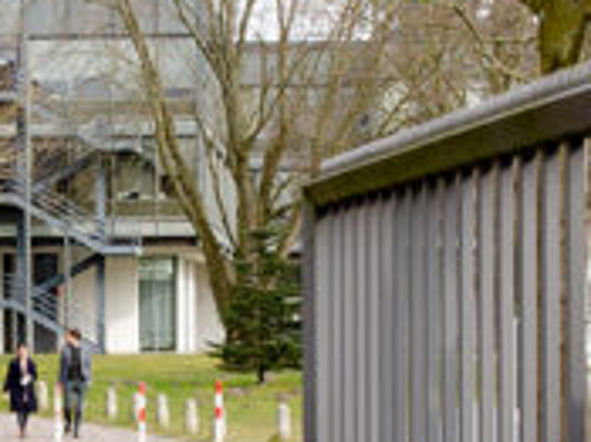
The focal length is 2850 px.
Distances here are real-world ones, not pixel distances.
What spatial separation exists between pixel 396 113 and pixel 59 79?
27.8 meters

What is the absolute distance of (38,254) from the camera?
6799 centimetres

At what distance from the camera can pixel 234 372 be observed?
52.1 m

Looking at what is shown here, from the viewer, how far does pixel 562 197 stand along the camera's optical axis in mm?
2709

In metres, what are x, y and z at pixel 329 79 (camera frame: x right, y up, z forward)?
(0.50, 2.19, 44.19)

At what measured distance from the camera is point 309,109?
151 ft

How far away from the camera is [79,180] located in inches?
2691

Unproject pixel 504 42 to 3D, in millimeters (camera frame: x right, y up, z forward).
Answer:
(1980, 1702, 27423)

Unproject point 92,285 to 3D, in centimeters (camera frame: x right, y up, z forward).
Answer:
(-494, -156, 6906)

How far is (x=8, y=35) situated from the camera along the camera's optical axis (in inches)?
2331

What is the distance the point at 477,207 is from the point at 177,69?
162ft

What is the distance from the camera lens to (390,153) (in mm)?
3634

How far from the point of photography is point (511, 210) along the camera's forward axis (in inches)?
115

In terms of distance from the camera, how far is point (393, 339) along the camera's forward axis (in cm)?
364
